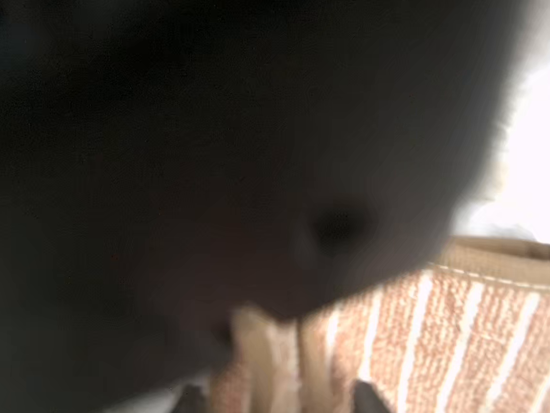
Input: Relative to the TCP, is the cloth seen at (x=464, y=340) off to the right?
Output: Yes
